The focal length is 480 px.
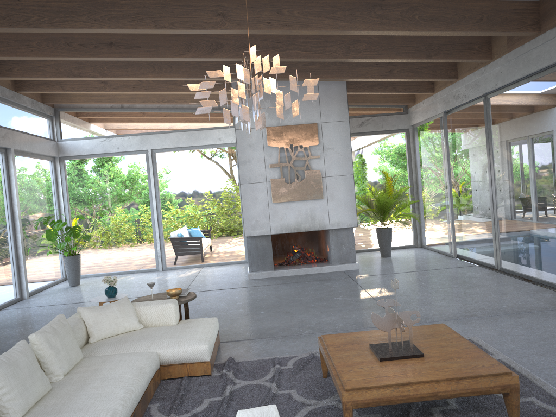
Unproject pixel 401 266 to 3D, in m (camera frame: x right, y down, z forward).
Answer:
(2.20, 1.04, 8.58)

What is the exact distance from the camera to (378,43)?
6.80m

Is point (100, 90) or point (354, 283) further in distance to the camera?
point (100, 90)

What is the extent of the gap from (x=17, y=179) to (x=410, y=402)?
329 inches

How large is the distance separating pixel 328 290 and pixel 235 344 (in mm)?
2526

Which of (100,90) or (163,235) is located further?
(163,235)

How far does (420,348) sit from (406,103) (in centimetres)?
778

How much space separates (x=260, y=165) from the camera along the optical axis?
8.56m

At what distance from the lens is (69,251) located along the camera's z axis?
30.9ft

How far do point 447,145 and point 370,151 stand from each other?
6.99 feet

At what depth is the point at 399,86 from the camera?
29.9 ft

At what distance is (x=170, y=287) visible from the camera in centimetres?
850

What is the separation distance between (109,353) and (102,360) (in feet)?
1.00

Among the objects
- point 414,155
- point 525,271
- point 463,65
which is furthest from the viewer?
point 414,155

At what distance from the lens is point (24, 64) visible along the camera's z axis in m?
7.74

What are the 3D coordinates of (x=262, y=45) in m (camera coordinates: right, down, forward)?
(-0.22, -2.27, 6.73)

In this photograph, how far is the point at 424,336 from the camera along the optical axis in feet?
11.8

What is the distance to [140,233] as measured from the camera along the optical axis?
10.6 meters

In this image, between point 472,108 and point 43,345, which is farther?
point 472,108

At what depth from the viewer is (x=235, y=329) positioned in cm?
548

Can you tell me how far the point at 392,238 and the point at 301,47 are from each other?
219 inches

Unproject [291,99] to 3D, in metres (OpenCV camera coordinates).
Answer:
(0.25, -1.94, 8.55)

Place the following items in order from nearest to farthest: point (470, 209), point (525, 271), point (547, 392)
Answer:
point (547, 392), point (525, 271), point (470, 209)
